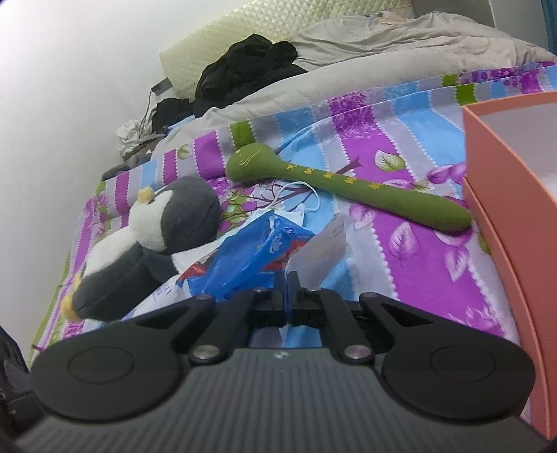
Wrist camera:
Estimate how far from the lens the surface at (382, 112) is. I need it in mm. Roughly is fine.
Roughly 428 mm from the viewpoint.
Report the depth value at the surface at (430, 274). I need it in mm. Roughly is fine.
Estimated at 215 mm.
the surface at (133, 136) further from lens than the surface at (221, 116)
Yes
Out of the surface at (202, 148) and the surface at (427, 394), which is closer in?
Going with the surface at (427, 394).
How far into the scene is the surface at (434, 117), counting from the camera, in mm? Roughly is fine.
Close to 379 mm.
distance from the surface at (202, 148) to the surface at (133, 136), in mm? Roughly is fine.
Roughly 1310 mm.
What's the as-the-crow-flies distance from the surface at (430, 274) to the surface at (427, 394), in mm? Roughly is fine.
About 211 mm apart.
